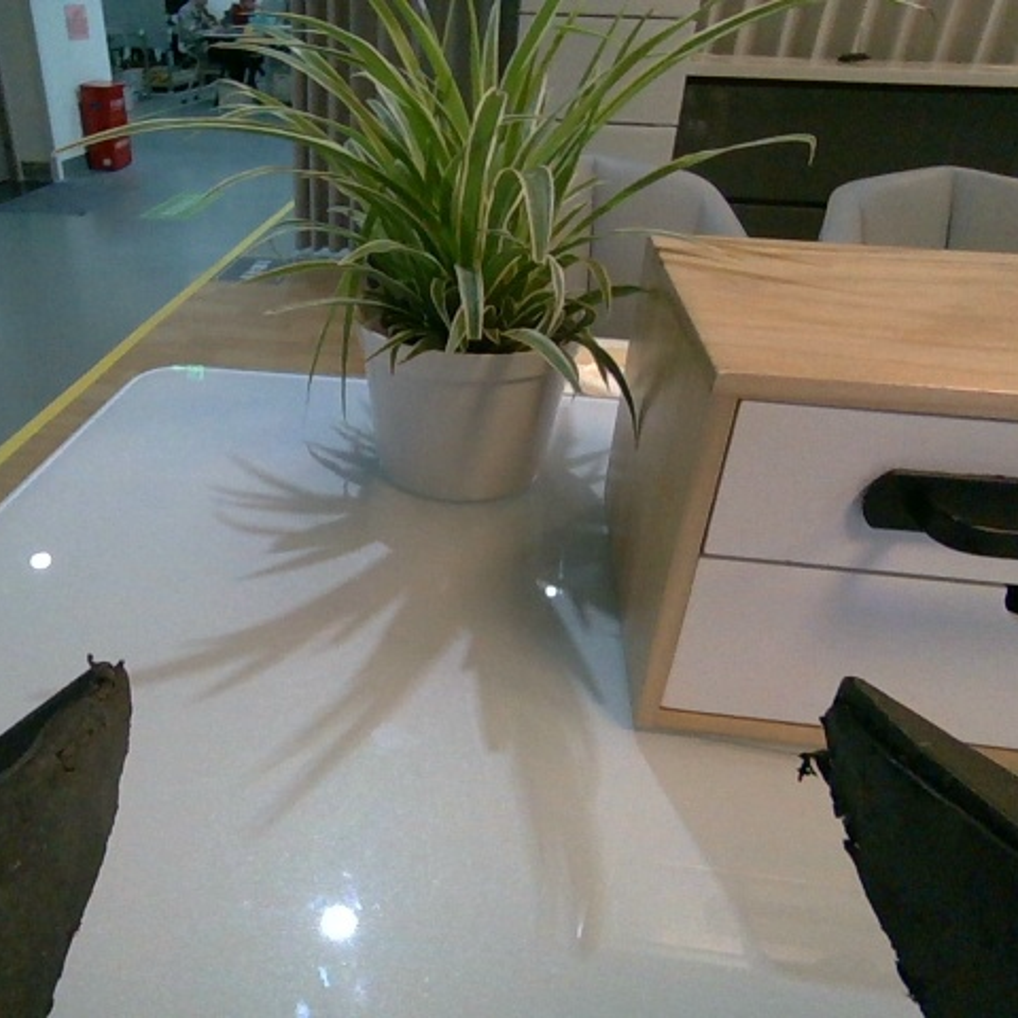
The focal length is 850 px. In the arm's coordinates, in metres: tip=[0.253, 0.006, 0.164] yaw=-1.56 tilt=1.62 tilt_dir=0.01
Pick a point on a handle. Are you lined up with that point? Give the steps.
Handle: at (978, 510)
Spot straight below the gripper: below the picture
Offset right in the picture ≈ 0.235 m
Offset up in the picture ≈ 0.229 m
Picture right, in the arm's axes = (cos(yaw), sin(yaw)) = (cos(-1.56), sin(-1.56)) = (0.011, -1.000)
Picture up, in the arm's axes = (-sin(yaw), cos(yaw)) = (1.000, 0.011)
Move = offset right * picture right + offset up * picture up = 0.235 * (0.011, -1.000) + 0.229 * (1.000, 0.011) = (0.232, -0.232) m
Target = tip + move = (0.253, 0.006) + (0.232, -0.232) = (0.485, -0.226) m
Length of the move = sqrt(0.232^2 + (-0.232)^2) = 0.328 m
Lined up (within 0.02 m)? 0.328 >= 0.02, so no
